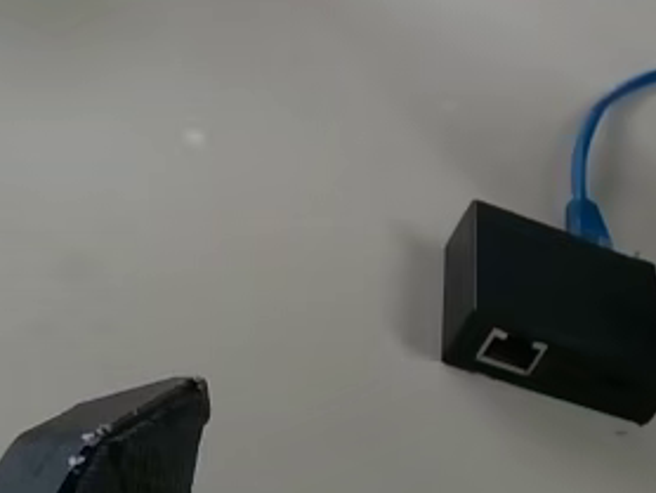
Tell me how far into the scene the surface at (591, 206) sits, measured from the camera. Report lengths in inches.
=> 10.5
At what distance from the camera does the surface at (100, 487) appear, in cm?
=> 7.4
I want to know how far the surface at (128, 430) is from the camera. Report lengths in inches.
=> 3.2
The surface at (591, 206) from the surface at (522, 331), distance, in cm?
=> 7.5
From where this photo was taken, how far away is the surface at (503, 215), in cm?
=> 23.3
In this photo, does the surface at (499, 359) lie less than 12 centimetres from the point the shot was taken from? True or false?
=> false
